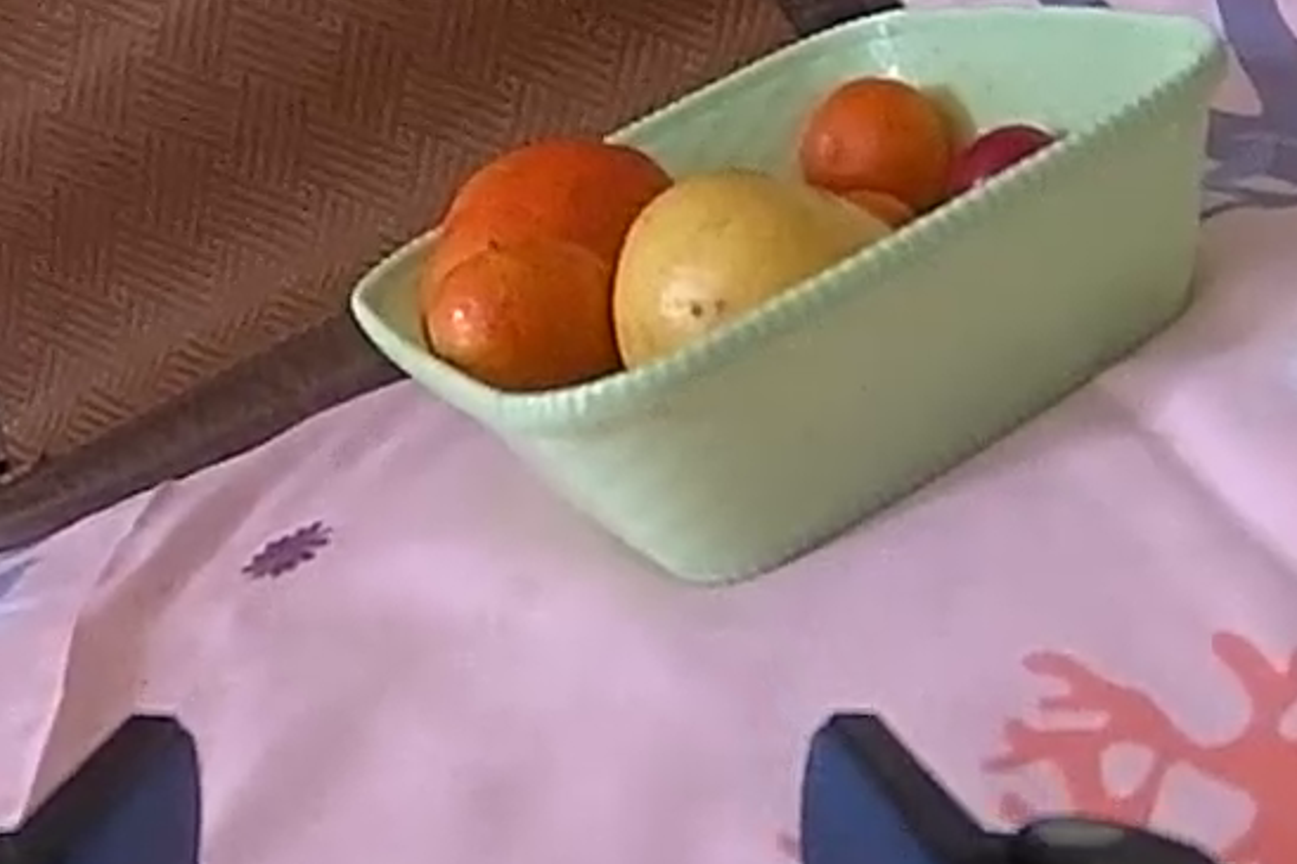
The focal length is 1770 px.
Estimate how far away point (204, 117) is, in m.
0.61
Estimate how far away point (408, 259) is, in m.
0.46
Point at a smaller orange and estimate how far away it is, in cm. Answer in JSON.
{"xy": [524, 318], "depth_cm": 35.7}
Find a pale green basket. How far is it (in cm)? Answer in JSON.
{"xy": [957, 327], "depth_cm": 32.3}
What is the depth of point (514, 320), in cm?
35.7
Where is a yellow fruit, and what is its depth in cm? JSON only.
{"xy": [720, 242], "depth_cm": 33.6}
